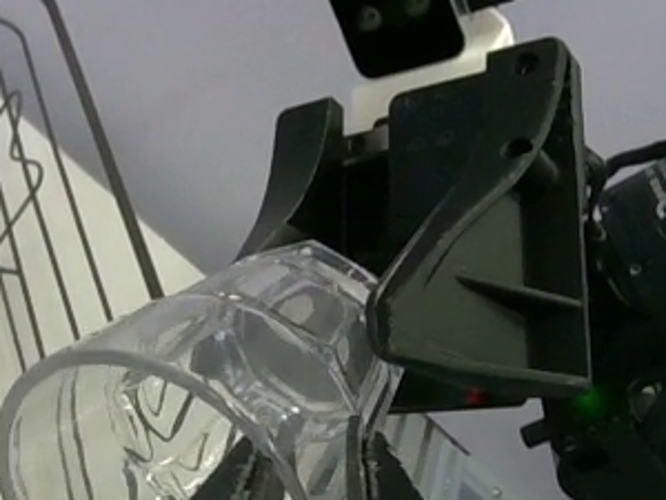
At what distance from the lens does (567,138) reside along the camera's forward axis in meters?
0.244

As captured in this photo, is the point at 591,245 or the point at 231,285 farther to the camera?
the point at 591,245

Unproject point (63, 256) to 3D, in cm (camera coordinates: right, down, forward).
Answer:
(-19.1, 0.6, 62.2)

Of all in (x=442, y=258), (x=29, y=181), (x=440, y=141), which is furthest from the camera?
(x=29, y=181)

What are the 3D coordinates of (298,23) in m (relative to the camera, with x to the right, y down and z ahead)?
(-0.026, -0.169, 0.678)

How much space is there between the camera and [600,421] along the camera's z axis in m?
0.333

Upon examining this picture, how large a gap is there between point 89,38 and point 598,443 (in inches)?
21.57

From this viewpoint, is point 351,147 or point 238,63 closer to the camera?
point 351,147

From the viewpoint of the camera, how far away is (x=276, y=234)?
24.4 centimetres

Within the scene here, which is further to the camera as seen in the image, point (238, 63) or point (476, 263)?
point (238, 63)

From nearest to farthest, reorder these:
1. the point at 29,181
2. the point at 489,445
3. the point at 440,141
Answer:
the point at 440,141, the point at 29,181, the point at 489,445

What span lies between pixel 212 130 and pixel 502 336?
1.787 ft

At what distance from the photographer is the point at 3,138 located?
2.183ft

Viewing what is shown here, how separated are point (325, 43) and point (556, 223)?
47.0cm

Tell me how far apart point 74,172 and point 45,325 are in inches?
6.90

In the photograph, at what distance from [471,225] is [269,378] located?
8.6cm

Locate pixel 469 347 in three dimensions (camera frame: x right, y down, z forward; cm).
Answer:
(3.2, 2.3, 20.3)

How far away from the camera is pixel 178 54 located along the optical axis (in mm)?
710

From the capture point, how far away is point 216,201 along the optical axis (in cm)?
75.5

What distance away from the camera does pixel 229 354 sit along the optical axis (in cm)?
14.6

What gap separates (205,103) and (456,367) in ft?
1.837

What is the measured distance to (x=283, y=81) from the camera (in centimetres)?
69.9

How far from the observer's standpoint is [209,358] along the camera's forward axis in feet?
0.472
